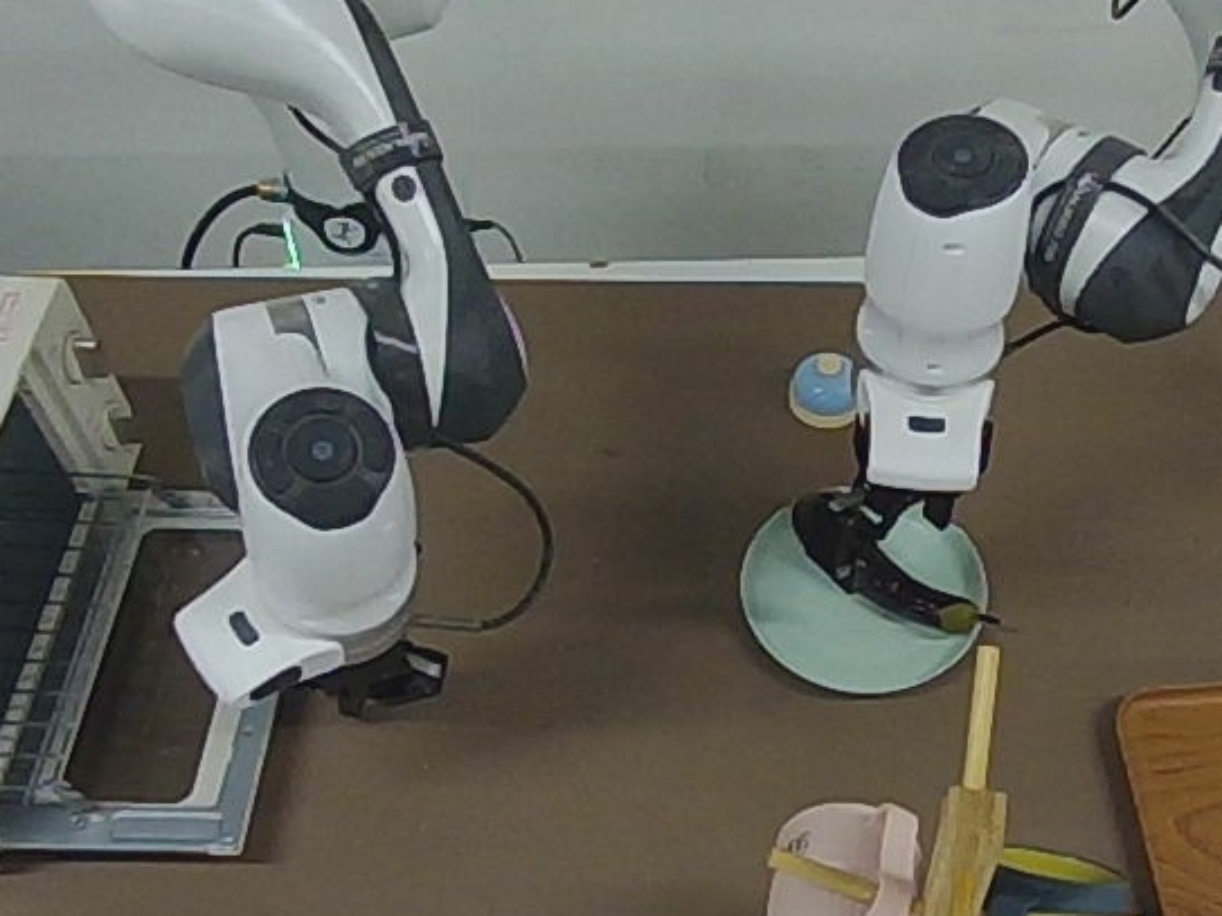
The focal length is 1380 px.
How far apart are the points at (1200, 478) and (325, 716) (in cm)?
70.0
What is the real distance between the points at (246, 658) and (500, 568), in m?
0.310
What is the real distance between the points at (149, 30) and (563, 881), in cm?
55.9
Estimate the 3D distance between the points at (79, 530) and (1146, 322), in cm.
77.7
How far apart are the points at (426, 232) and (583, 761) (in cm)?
38.5
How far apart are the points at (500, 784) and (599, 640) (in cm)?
13.1
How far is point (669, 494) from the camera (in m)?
1.104
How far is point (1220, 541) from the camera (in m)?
1.083
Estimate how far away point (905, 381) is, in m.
0.796
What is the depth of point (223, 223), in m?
1.464
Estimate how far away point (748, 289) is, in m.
1.240
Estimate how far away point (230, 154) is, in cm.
185.4
